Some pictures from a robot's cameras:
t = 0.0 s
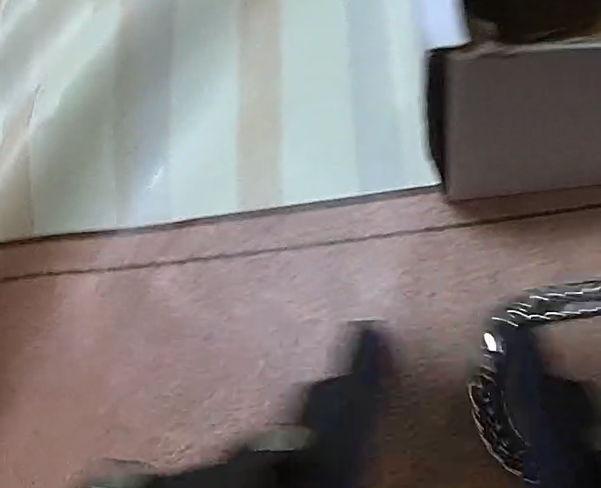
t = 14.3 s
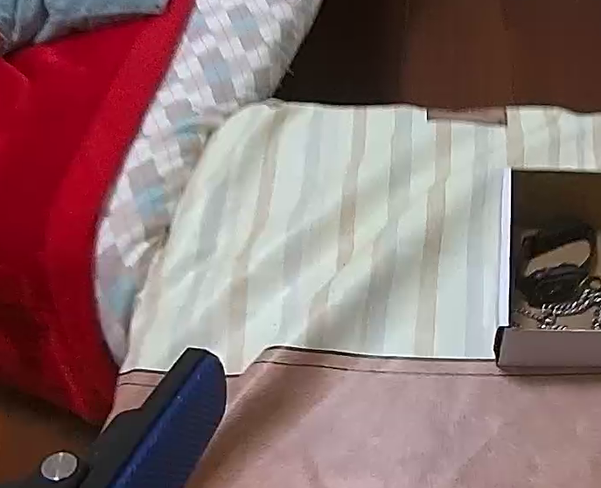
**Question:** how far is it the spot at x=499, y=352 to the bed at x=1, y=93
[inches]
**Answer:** 24.8 in

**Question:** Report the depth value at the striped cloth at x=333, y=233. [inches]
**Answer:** 16.4 in

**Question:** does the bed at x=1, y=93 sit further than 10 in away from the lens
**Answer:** Yes

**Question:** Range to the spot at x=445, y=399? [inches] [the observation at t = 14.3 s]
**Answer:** 13.1 in

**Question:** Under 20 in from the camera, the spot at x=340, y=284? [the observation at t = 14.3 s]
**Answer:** Yes

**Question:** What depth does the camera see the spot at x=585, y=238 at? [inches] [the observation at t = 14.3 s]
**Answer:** 14.1 in

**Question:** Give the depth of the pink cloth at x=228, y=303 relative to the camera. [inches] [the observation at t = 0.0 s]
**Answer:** 5.5 in

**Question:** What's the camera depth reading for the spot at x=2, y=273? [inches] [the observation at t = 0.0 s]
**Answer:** 5.7 in

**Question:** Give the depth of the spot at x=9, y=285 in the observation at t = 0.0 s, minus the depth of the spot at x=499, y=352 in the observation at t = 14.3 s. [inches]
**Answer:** -6.7 in

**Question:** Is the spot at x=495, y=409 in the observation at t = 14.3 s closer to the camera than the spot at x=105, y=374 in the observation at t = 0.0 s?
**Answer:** No

